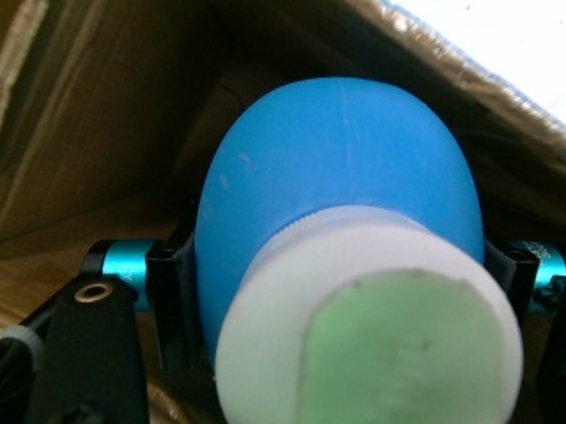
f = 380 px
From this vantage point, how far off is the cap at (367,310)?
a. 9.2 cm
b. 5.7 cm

b.

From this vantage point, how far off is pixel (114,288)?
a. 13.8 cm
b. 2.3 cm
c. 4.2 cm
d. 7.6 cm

d.

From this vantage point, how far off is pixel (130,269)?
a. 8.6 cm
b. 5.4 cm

a.

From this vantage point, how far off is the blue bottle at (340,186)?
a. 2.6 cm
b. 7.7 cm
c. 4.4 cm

b.

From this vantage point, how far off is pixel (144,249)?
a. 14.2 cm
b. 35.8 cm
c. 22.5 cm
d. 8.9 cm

d.

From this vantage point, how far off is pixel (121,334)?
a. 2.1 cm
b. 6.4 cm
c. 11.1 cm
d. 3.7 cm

b.

